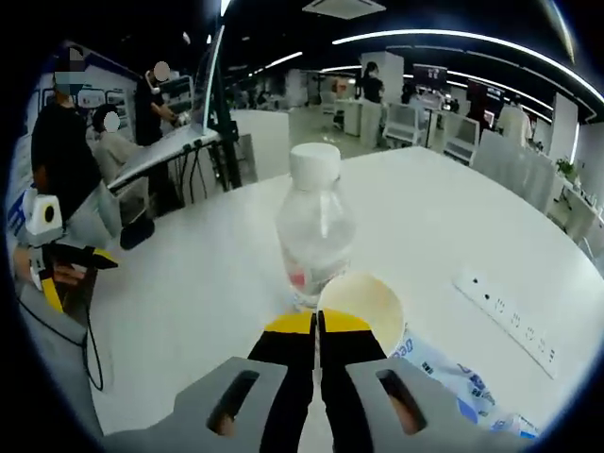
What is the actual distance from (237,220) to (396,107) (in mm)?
2638

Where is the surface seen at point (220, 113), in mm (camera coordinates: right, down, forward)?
(-241, -281, 427)

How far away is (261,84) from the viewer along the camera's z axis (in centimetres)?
397.1

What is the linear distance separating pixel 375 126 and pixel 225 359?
11.537 feet

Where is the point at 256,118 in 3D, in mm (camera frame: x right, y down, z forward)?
(-516, -941, 1607)

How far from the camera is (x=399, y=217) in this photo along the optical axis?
346 millimetres

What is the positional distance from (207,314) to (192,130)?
0.452m

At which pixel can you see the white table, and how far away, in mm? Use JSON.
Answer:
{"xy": [453, 217], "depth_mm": 339}

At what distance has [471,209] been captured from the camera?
360 mm

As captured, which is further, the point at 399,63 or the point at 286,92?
the point at 286,92

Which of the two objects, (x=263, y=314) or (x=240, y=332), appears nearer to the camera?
(x=240, y=332)

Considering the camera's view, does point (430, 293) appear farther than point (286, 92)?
No

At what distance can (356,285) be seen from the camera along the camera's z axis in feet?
0.464

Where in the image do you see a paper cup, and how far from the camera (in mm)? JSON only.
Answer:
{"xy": [361, 303], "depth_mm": 137}

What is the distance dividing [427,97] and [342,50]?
10.504 ft

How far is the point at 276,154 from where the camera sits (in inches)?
71.51

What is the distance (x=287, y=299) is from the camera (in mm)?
223

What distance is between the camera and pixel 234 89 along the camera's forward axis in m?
3.730

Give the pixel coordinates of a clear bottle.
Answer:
(312, 231)

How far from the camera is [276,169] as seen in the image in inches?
75.03
